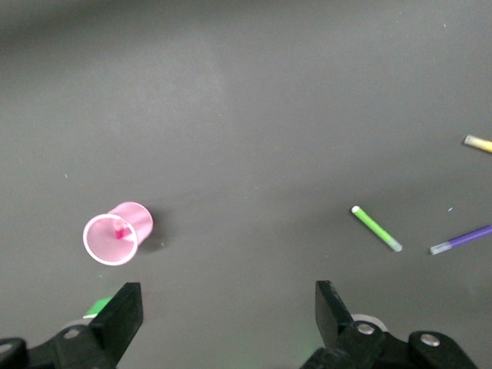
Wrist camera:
1. A sideways reach starts at the pink cup at pixel (115,234) and ends at the green marker at pixel (357,211). Which image direction is that, right or left?
[A] left
[B] right
B
2. Which direction, left or right, is a sideways-moving arm going if it passes over the pink cup at pixel (115,234) before the green marker at pixel (357,211)?
[A] right
[B] left
A
